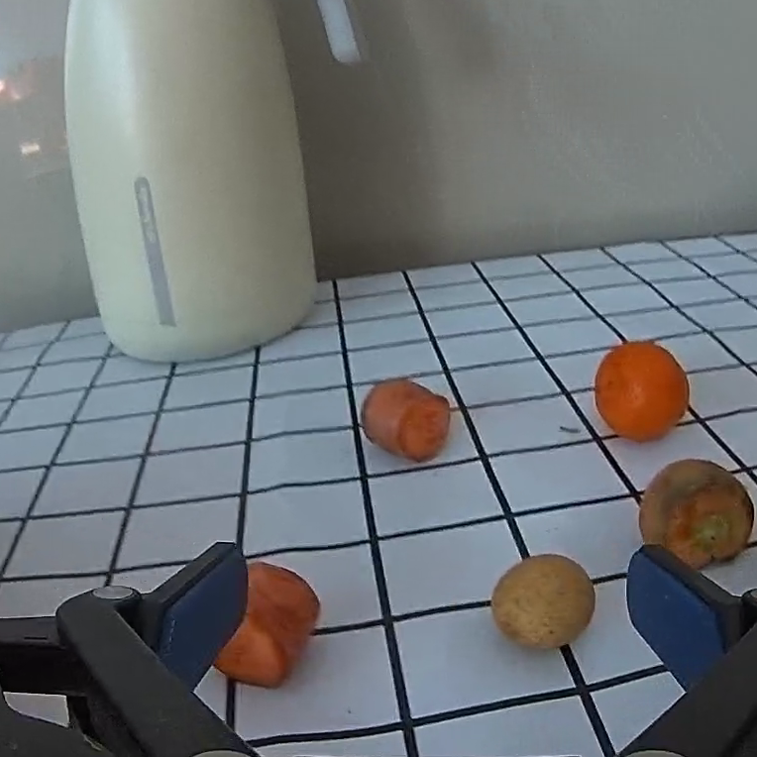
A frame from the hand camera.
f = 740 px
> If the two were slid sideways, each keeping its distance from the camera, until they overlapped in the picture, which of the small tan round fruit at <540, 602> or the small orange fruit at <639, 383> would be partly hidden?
the small orange fruit
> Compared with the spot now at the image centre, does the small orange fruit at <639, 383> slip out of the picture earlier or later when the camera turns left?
earlier
